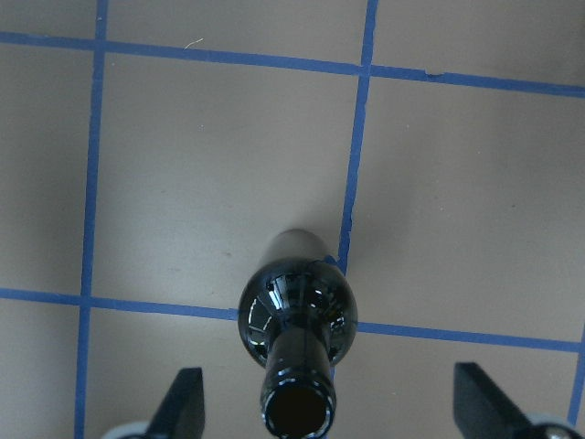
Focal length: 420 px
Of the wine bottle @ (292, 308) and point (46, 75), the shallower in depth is the wine bottle @ (292, 308).
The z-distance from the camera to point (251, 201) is 0.395 meters.
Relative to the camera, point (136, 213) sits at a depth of 0.397 meters.
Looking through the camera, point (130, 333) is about 0.409 meters away.
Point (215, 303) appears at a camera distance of 0.406 meters.
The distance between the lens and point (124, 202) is 0.396 meters.
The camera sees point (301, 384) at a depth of 0.163 meters.
